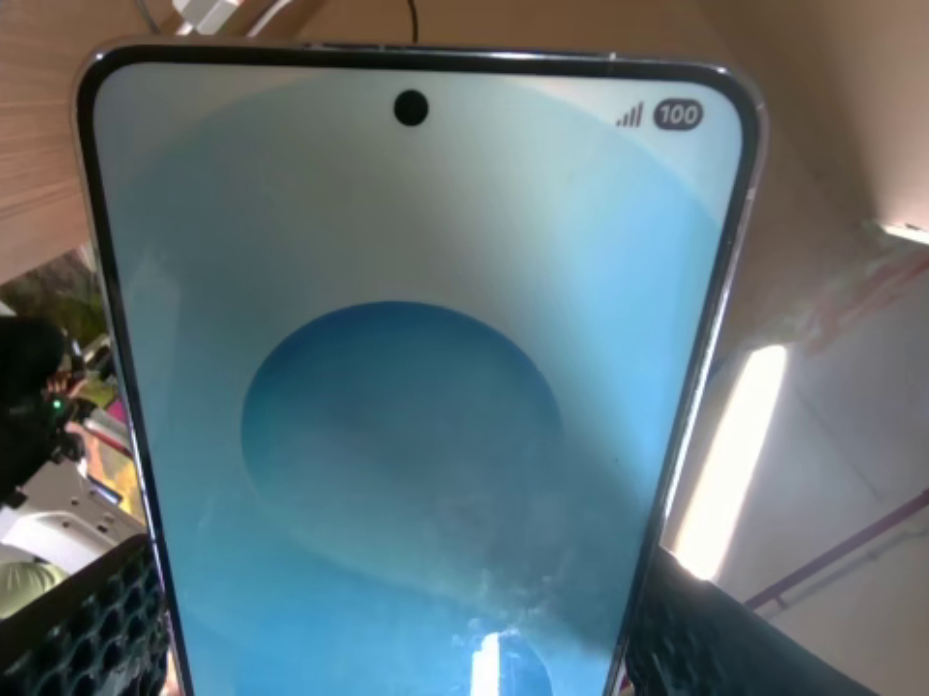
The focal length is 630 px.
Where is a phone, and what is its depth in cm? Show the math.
Pixel: (419, 229)
Edge pixels: (119, 370), (701, 370)
Apparent span = 701 - 119 = 582 px
True span ≈ 7.1 cm
Depth = focal length · true span / apparent span = 630 · 7.1 / 582 = 7.7 cm
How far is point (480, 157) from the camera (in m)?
0.07
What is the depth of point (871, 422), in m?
2.56
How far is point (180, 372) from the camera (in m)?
0.08
